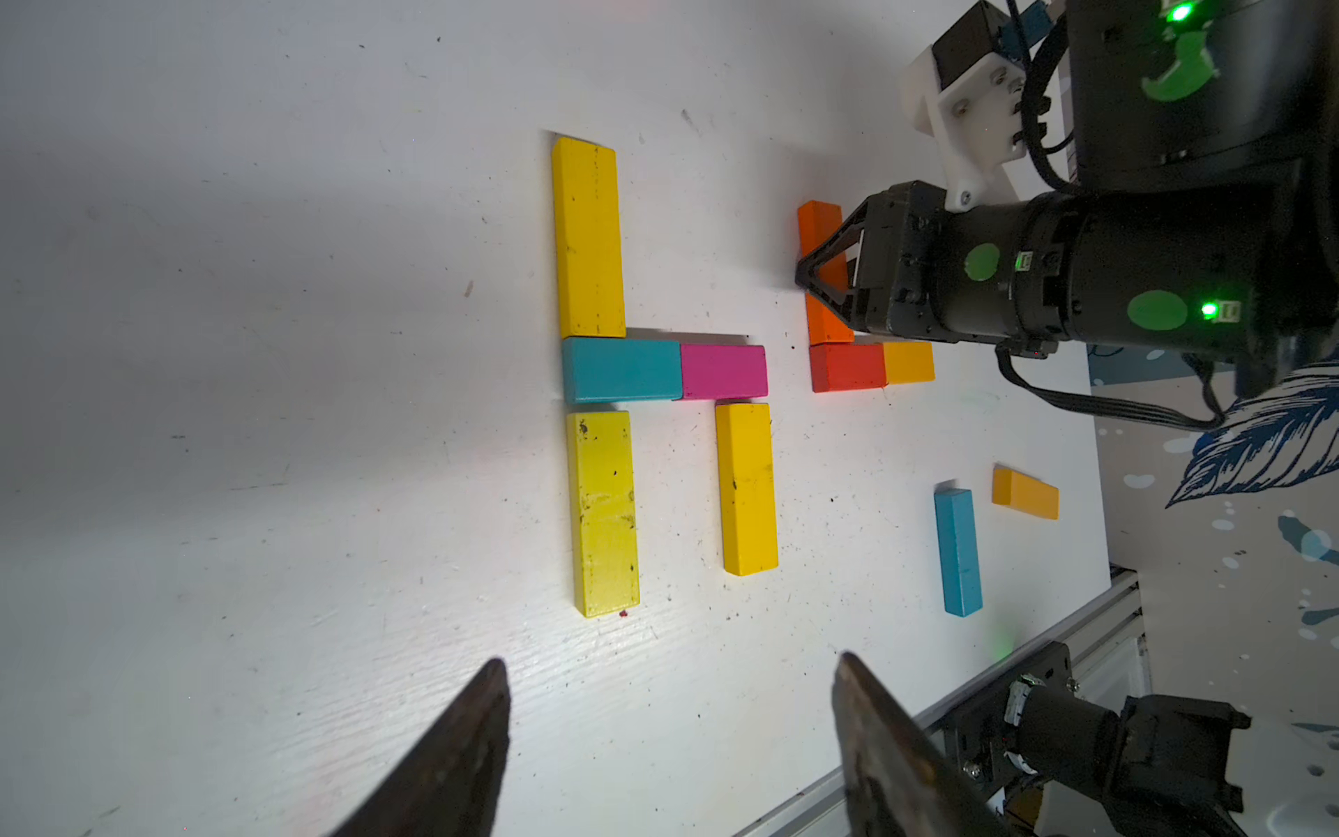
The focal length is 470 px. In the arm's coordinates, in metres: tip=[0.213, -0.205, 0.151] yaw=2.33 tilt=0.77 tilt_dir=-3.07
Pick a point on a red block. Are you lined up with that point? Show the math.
Red block: at (844, 364)
Going straight down, the gripper lands at: (509, 557)
Offset right in the image ≈ 0.208 m
Offset up in the image ≈ 0.100 m
Image right, in the arm's axes = (cos(yaw), sin(yaw)) = (cos(2.33), sin(2.33)) = (-0.688, 0.725)
Image up, in the arm's axes = (-sin(yaw), cos(yaw)) = (-0.725, -0.688)
Move = offset right × image right + offset up × image up = 0.208 × (-0.688, 0.725) + 0.100 × (-0.725, -0.688) = (-0.216, 0.082) m
Goal = tip + move = (0.213, -0.205) + (-0.216, 0.082) = (-0.003, -0.123) m
Length of the move = √((-0.216)² + 0.082²) = 0.231 m
Lined up (within 0.02 m)? 0.231 ≥ 0.02, so no
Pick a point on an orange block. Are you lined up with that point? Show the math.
Orange block: at (820, 216)
Going straight down, the gripper lands at: (509, 557)
Offset right in the image ≈ 0.190 m
Offset up in the image ≈ 0.191 m
Image right, in the arm's axes = (cos(yaw), sin(yaw)) = (cos(2.33), sin(2.33)) = (-0.688, 0.725)
Image up, in the arm's axes = (-sin(yaw), cos(yaw)) = (-0.725, -0.688)
Move = offset right × image right + offset up × image up = 0.190 × (-0.688, 0.725) + 0.191 × (-0.725, -0.688) = (-0.269, 0.006) m
Goal = tip + move = (0.213, -0.205) + (-0.269, 0.006) = (-0.056, -0.199) m
Length of the move = √((-0.269)² + 0.006²) = 0.269 m
Lined up (within 0.02 m)? 0.269 ≥ 0.02, so no
